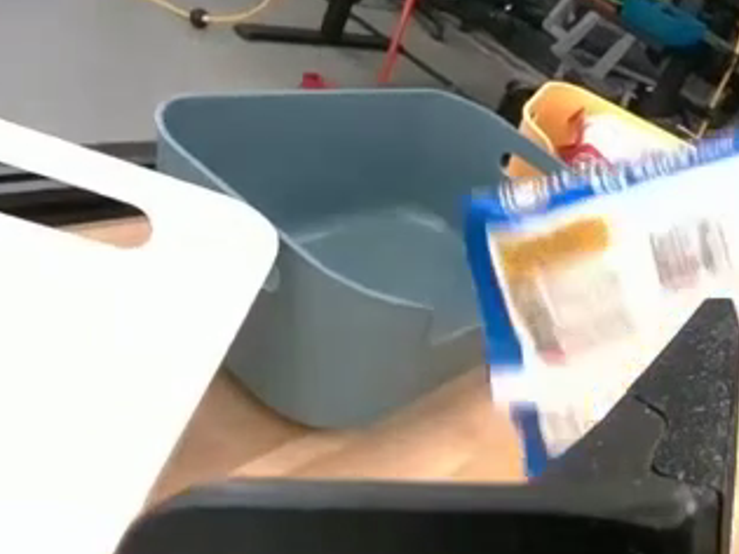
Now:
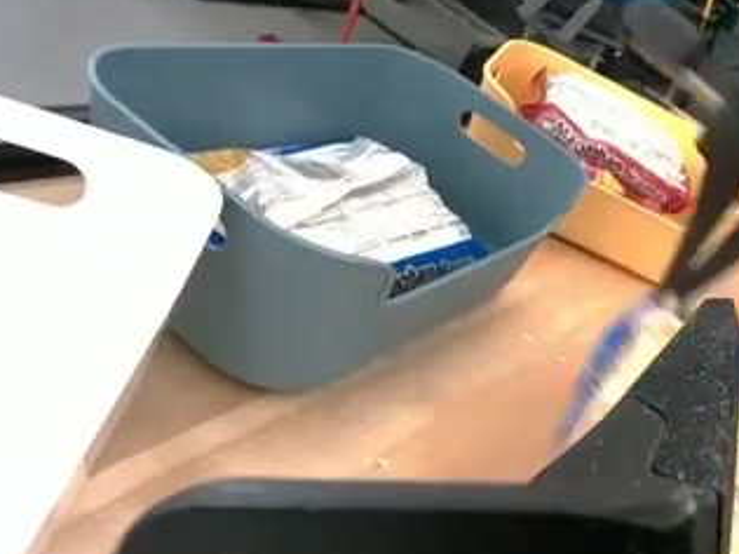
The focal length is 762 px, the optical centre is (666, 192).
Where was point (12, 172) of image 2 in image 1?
[80, 214]
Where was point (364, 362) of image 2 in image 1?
[407, 401]
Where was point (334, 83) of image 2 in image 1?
[380, 127]
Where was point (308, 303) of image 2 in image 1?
[356, 344]
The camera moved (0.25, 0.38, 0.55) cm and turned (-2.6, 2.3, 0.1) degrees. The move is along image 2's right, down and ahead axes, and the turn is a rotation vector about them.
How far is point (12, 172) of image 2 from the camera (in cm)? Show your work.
Same point in image 1: (80, 214)
Lens distortion: too large to triangulate
Estimated depth ≈ 31.5 cm
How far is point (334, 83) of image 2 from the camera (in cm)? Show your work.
Same point in image 1: (380, 127)
Lens distortion: small
Corrected for the turn = (380, 127) rotated by (2.6, -2.3, -0.1) degrees = (343, 91)
Disparity in x = 343 - 334 = 9 px, too small to triangulate
Estimated depth ≈ 40.4 cm
